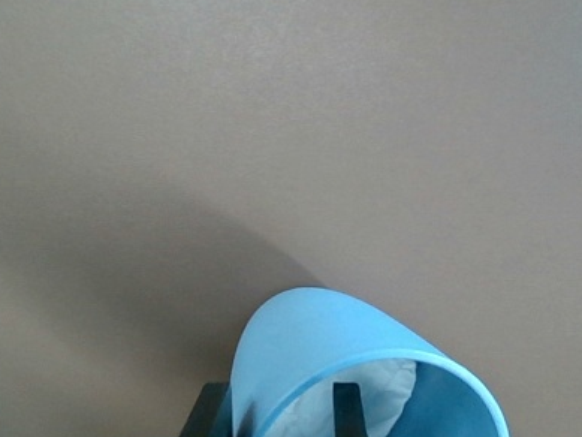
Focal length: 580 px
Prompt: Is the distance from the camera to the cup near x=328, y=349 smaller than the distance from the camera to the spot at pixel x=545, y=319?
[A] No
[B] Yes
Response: B

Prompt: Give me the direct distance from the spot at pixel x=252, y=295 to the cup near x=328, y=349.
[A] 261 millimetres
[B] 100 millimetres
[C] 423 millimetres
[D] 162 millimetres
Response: B

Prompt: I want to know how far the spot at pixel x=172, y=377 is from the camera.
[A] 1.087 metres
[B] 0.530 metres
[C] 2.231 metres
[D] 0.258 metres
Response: D

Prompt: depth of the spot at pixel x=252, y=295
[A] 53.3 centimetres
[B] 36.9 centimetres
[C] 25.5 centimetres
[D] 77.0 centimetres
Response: C

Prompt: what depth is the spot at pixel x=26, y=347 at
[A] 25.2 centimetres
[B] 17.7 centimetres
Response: A

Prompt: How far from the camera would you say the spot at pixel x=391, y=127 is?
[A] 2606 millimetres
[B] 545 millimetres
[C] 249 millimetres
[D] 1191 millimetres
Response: C

